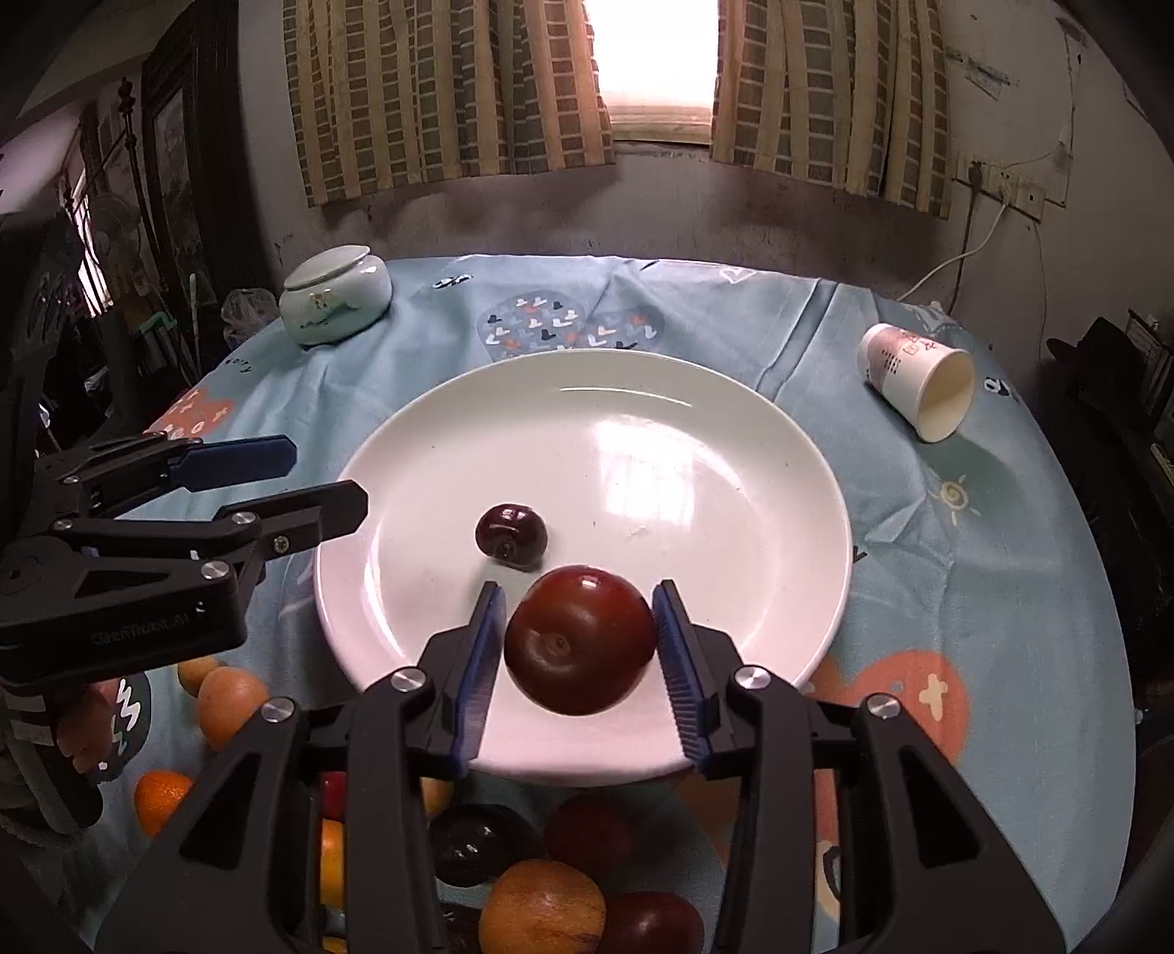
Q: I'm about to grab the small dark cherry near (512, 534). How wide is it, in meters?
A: Best guess: 0.033 meters.
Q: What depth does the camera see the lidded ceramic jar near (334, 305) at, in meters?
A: Depth: 0.398 meters.
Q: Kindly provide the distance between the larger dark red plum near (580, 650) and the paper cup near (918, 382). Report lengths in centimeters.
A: Around 27.8 centimeters.
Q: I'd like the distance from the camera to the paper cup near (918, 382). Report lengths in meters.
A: Close to 0.230 meters.
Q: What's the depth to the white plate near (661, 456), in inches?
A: Maybe 10.1 inches.
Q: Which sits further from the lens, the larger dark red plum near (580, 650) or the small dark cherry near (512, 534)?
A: Looks like the small dark cherry.
